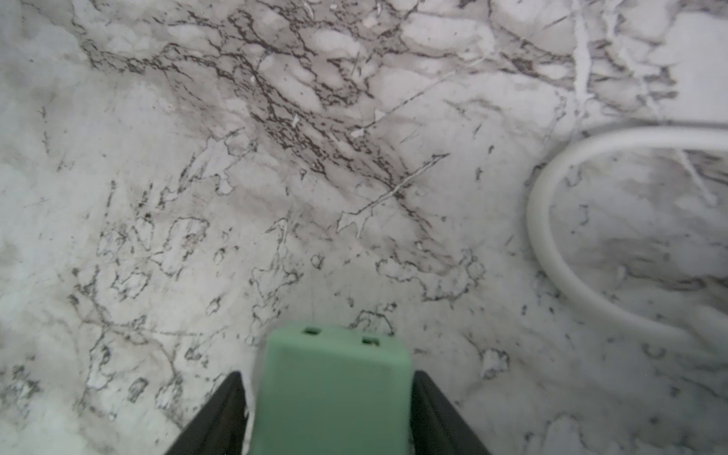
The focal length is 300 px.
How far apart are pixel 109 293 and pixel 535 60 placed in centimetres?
17.9

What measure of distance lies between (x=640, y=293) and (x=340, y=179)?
0.102 m

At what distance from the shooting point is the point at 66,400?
0.338 ft

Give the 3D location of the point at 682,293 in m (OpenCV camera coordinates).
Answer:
(0.097, 0.019, 0.105)

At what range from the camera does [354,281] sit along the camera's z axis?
10.5cm

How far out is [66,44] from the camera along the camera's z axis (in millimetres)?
120

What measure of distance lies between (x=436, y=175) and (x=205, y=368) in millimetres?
105

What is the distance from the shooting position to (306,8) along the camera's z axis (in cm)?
11.8

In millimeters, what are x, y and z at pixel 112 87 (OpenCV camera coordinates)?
(-109, -56, 117)

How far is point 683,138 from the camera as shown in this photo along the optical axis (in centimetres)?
10.3

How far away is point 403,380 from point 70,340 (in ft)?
0.419

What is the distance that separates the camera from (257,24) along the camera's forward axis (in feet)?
0.387

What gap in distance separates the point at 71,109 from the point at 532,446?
0.695 feet

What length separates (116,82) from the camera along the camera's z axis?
0.385 feet

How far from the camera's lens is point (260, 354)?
0.338ft

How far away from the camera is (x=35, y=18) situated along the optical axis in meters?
0.122

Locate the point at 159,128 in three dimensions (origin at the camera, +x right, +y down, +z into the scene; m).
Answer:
(-0.085, -0.038, 0.114)

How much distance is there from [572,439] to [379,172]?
0.321ft
